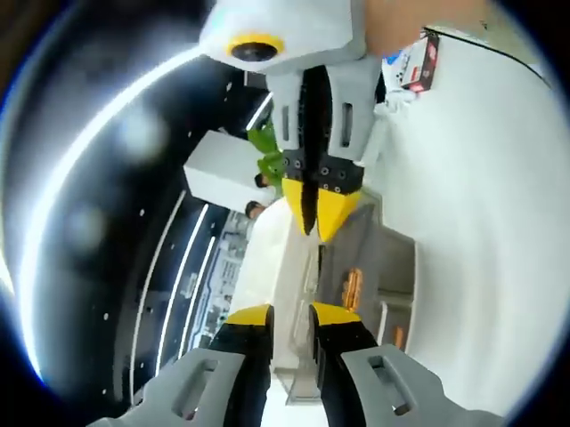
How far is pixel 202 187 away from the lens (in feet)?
10.703

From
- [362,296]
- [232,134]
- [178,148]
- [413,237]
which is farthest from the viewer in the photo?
[232,134]

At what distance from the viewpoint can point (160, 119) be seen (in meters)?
1.971

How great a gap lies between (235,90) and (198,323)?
6.034m

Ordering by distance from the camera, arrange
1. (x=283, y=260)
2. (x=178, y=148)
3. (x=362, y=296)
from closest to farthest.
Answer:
1. (x=362, y=296)
2. (x=283, y=260)
3. (x=178, y=148)

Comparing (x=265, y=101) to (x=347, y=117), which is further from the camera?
(x=265, y=101)

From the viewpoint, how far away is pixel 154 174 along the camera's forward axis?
230.0 centimetres

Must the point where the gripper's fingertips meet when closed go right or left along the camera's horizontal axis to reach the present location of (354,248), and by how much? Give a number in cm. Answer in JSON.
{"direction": "right", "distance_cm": 6.0}

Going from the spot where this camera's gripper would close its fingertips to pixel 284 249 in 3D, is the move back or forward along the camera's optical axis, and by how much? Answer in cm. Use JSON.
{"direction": "forward", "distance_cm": 7.2}

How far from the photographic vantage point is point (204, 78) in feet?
7.892

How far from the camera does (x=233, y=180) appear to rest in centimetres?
296.0

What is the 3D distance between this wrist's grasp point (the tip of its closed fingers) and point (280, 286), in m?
0.056

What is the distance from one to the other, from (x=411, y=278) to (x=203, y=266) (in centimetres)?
528.6

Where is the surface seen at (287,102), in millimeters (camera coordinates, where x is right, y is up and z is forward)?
(-1, 72, 105)

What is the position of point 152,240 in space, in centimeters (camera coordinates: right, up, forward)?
(-234.3, -41.6, 262.6)

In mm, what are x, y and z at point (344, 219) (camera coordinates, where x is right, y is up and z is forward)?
(36, -2, 120)

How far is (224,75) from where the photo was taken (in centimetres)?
289.1

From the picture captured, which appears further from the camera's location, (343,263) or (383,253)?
(383,253)

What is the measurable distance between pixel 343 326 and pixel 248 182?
10.021 ft

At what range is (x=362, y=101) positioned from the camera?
74mm

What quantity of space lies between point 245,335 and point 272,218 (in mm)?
208

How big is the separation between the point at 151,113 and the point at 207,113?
1.439 metres

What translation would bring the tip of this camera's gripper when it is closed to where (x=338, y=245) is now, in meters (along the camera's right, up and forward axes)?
(0.044, 0.026, 0.028)

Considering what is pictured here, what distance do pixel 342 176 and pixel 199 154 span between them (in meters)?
3.514

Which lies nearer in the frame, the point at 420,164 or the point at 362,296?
the point at 362,296

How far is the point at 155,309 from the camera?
9.345 feet

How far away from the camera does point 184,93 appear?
218.4 centimetres
